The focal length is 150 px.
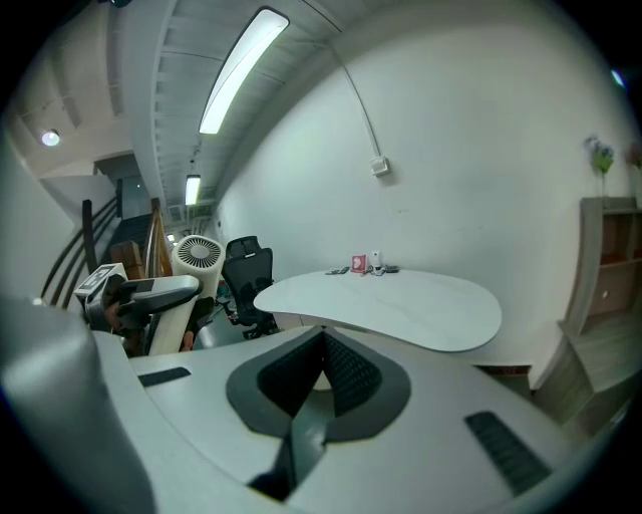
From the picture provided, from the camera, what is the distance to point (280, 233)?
1.46 meters

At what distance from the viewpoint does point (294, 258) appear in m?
1.41

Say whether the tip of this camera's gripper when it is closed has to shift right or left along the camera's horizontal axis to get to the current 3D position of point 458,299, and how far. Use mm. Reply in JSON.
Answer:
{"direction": "right", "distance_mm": 455}

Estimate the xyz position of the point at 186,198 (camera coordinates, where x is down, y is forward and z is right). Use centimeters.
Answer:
(-97.9, 199.9, -233.8)

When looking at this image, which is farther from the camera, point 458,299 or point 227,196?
point 227,196

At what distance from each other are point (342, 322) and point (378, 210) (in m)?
0.62

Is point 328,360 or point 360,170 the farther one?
point 360,170

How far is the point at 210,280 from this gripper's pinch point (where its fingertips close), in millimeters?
148

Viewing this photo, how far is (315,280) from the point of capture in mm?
950

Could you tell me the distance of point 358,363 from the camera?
0.230ft

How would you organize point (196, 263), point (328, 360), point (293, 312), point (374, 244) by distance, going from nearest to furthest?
point (328, 360) → point (196, 263) → point (293, 312) → point (374, 244)

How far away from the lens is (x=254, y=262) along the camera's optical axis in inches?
49.86

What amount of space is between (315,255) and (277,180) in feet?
2.58

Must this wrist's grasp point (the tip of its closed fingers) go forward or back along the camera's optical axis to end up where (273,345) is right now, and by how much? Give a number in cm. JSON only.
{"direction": "back", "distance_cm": 2.8}

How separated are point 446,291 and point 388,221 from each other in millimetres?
459

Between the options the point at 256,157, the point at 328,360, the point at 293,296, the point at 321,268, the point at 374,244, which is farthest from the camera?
the point at 256,157

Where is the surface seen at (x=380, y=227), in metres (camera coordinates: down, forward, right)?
(-0.155, 0.809, 0.328)

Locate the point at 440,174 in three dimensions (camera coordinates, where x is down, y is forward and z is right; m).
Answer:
(-0.366, 0.533, 0.537)

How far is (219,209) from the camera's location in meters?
2.76

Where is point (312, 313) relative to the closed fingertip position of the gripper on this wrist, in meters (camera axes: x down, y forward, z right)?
(0.173, 0.455, -0.030)

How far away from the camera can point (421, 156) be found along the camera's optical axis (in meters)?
0.56

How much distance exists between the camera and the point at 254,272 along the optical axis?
1.29m

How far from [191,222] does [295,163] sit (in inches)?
165.16

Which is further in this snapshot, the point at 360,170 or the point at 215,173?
the point at 215,173

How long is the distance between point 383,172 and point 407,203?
0.657 feet

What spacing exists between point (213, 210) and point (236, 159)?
1.99 m

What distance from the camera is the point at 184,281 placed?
13.6 centimetres
